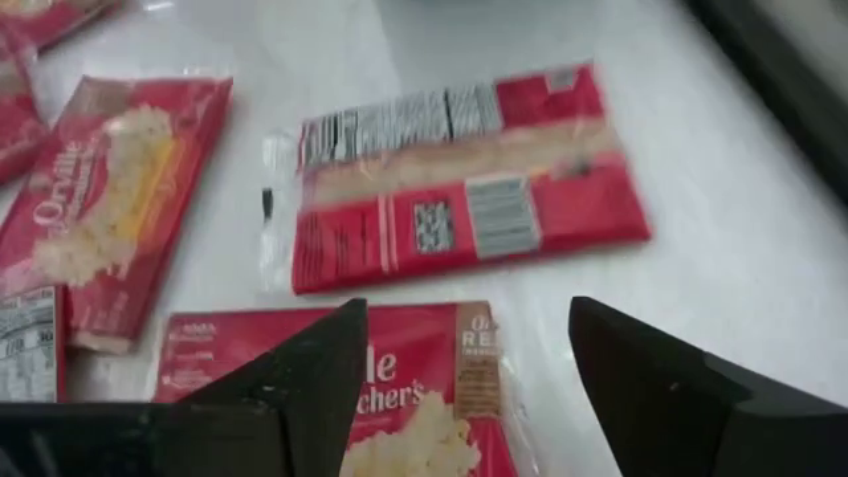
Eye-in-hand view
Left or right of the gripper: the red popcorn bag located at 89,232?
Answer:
Left.
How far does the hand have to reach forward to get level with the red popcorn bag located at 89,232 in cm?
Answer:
11.2cm.
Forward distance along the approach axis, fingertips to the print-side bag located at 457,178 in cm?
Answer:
9.5cm.
